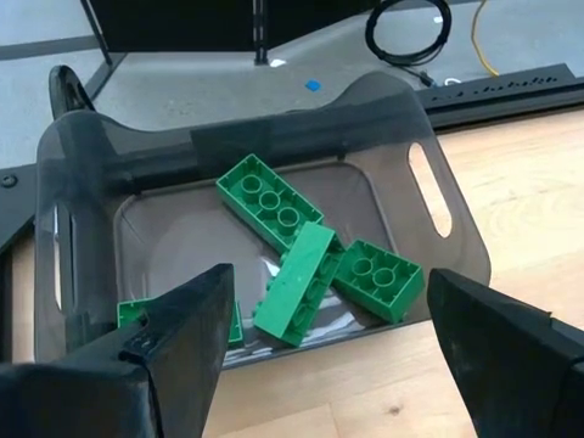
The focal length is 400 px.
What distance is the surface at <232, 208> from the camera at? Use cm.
25.7

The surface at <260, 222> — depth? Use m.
0.239

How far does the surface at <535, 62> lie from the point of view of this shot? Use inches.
58.8

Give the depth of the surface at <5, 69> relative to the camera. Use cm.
132.4

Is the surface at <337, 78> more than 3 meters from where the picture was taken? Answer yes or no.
No.

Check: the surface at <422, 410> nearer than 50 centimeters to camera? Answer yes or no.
Yes.

